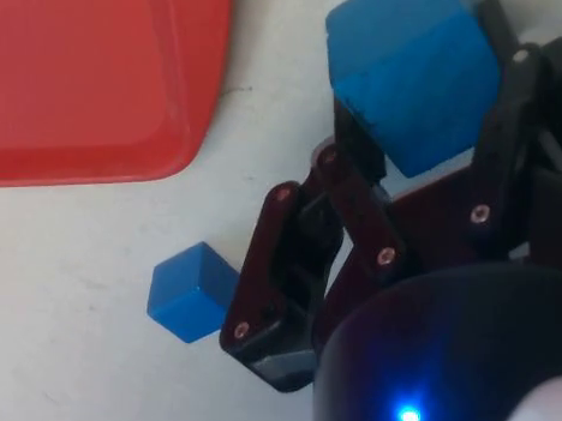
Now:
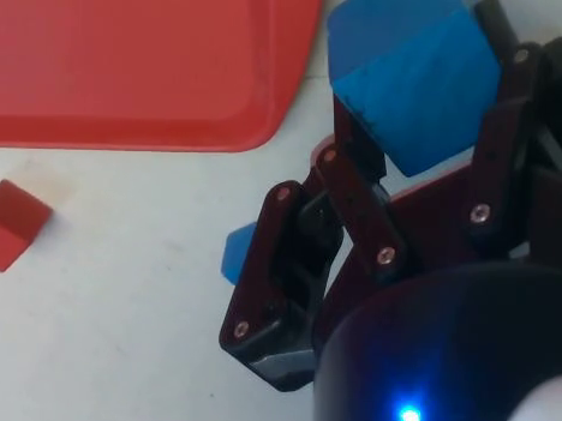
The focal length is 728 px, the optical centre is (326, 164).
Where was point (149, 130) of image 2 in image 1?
[47, 162]
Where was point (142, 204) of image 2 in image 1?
[50, 242]
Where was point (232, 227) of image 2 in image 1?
[158, 258]
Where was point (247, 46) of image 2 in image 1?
[154, 61]
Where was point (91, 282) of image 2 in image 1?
[3, 329]
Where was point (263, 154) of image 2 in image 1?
[185, 179]
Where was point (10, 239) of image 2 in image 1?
out of view
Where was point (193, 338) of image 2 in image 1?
[126, 379]
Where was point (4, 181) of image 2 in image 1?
out of view
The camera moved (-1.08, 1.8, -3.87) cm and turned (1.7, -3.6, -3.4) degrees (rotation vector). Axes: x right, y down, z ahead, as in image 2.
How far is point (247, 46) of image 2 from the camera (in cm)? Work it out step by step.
Same point in image 1: (154, 61)
Lens distortion: small
Without the rotation = (154, 61) rotated by (-1.7, 3.6, 3.4) degrees = (208, 76)
Shift in x = 208 - 247 = -39 px
Pixels from centre = 208 - 326 = -118 px
Depth = (focal length · move right - pixels from centre · move ahead) / shift = (728 · (-1.08) - (-118) · (-3.87)) / (-39) = (-786.24 - 456.66) / (-39) = -1242.9 / (-39) = 31.9 cm
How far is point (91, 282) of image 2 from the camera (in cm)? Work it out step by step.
Same point in image 1: (3, 329)
Lens distortion: small
Without the rotation = (3, 329) rotated by (-1.7, 3.6, 3.4) degrees = (45, 329)
Shift in y = 329 - 282 = 47 px
Pixels from centre = 329 - 164 = 165 px
Depth = (focal length · move down - pixels from centre · move ahead) / shift = (728 · 1.8 - 165 · (-3.87)) / 47 = (1310.4 - (-638.55)) / 47 = 1948.95 / 47 = 41.5 cm
